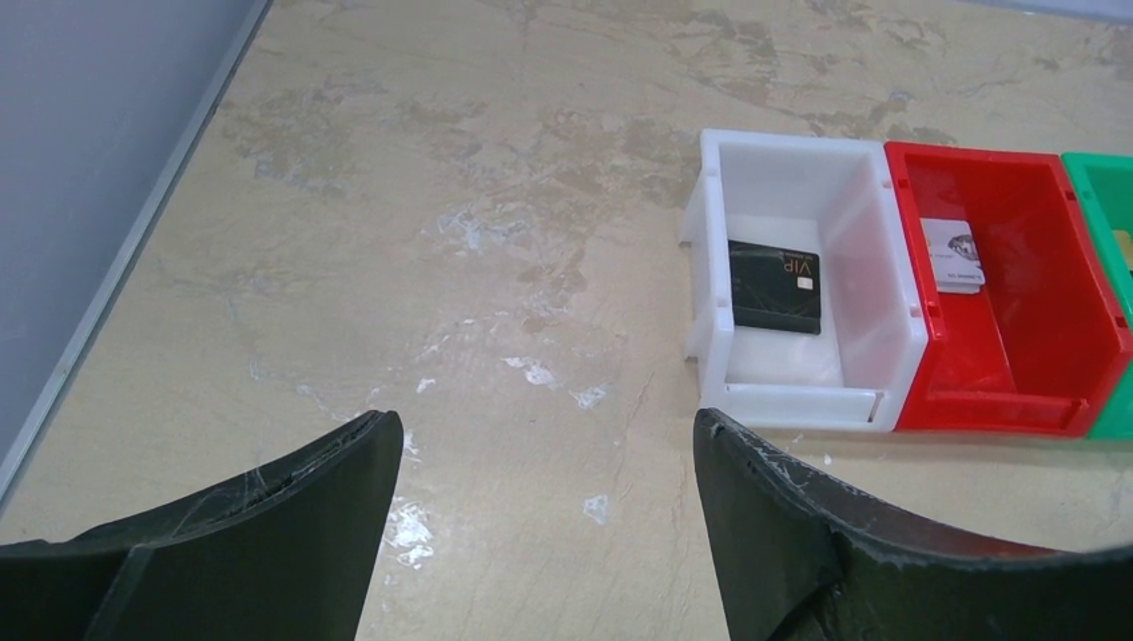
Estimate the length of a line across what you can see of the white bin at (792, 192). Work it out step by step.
Actual size: about 18.3 cm
Edge pixels: (799, 427), (809, 137)
Size in the image = sqrt((809 - 799)^2 + (427 - 137)^2) = 290 px
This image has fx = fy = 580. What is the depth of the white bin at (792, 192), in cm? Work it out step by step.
Depth = focal length * actual size / size in the image = 580 * 18.3 / 290 = 36.6 cm
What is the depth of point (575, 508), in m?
0.345
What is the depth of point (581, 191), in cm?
43.6
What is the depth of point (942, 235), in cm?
42.3
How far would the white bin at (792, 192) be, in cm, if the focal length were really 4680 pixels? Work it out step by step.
Depth = focal length * actual size / size in the image = 4680 * 18.3 / 290 = 295.3 cm
